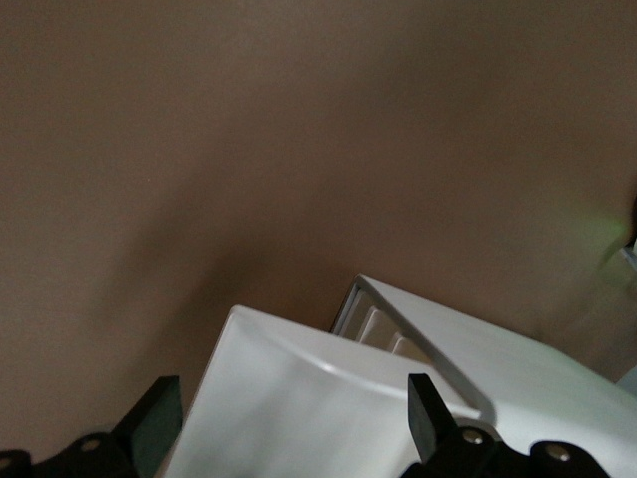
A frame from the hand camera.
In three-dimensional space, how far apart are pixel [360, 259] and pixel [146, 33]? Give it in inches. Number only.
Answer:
13.6
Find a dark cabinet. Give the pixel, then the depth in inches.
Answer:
no dark cabinet in view
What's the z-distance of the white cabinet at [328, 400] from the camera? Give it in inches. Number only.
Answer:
11.1
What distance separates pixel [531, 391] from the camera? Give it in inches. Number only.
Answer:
11.7
